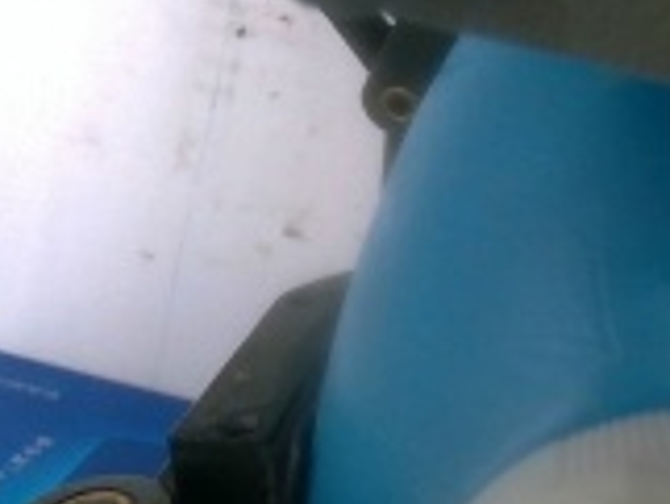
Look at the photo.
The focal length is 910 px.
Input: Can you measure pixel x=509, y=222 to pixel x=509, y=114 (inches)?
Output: Somewhere around 0.4 in.
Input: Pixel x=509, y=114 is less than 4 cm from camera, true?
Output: No
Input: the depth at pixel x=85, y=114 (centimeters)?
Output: About 37.2 cm.
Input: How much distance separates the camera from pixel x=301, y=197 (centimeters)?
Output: I'd estimate 36.1 cm.
